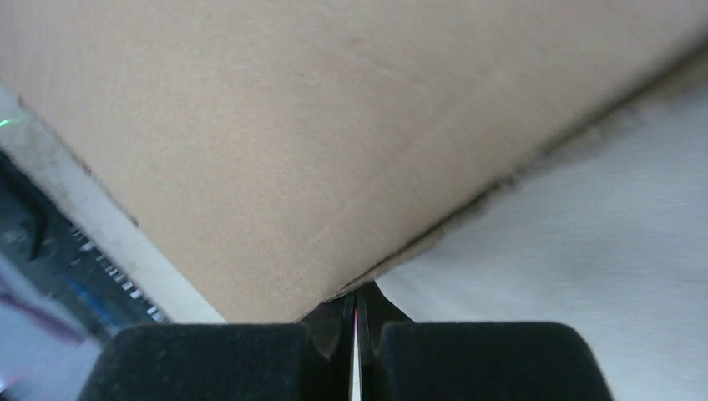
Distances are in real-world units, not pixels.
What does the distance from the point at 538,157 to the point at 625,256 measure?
0.151 feet

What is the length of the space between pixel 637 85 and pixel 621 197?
1.40 inches

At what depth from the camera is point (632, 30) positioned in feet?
0.311

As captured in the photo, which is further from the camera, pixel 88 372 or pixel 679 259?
pixel 88 372

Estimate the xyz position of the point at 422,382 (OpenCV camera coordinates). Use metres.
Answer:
(0.005, 0.015, 0.031)

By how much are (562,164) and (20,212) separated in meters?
0.369

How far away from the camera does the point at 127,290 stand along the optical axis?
0.278 metres

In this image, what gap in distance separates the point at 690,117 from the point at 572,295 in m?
0.070

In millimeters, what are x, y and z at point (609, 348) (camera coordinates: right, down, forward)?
(96, 56, 139)

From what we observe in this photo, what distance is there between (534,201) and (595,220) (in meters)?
0.020

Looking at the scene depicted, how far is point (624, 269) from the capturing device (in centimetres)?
12.5

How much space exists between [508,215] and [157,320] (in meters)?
0.269

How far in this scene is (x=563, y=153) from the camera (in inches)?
4.67

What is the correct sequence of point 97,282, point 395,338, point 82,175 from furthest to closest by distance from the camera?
1. point 97,282
2. point 82,175
3. point 395,338

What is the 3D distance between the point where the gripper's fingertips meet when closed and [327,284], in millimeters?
35

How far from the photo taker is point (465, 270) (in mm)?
151

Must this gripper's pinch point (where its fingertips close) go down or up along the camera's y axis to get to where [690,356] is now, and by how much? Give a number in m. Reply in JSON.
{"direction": "down", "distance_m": 0.027}

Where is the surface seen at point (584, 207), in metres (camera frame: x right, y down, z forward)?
(0.076, 0.001, 0.122)

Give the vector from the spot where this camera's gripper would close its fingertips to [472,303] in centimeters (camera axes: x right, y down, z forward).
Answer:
(5.0, 1.6, 0.8)

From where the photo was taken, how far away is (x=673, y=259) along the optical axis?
0.117 m

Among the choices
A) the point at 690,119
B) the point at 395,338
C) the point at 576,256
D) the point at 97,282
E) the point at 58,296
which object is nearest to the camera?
the point at 395,338

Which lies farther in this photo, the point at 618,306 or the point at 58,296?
the point at 58,296

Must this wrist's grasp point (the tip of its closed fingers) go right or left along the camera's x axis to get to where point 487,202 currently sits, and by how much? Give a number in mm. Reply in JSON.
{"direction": "right", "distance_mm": 49}

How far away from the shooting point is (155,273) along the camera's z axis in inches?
10.01

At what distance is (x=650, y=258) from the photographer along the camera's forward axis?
12.0cm

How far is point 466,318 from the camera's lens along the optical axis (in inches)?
6.34

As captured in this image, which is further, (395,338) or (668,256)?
(668,256)
